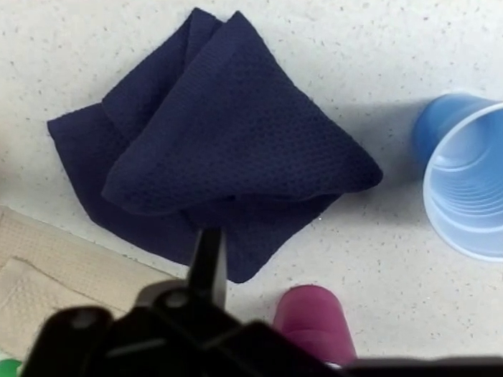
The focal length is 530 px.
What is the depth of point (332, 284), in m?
0.445
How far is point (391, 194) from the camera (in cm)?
41.7
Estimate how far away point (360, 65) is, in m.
0.387
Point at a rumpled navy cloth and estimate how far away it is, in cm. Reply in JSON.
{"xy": [234, 142], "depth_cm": 35.1}
